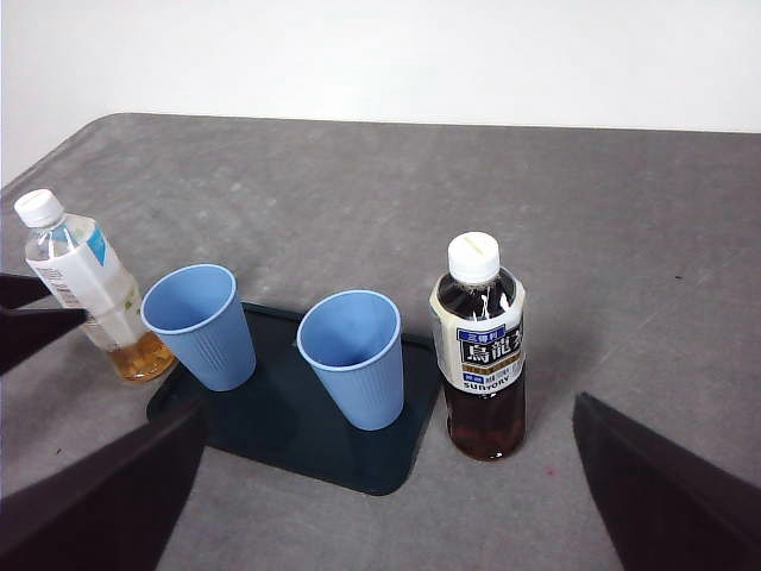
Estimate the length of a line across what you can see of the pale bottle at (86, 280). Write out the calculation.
Physical size ~ 21.6 cm
Edge pixels: (28, 193), (153, 378)
Size in the image = sqrt((153 - 28)**2 + (378 - 193)**2) = 223 px
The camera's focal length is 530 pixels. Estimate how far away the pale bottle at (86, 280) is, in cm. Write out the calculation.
Distance from the camera = focal length * physical size / size in the image = 530 * 21.6 / 223 = 51.3 cm
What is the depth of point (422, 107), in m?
0.829
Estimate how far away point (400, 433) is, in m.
0.467
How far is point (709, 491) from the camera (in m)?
0.079
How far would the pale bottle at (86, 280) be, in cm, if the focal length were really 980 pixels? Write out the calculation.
Distance from the camera = focal length * physical size / size in the image = 980 * 21.6 / 223 = 94.9 cm
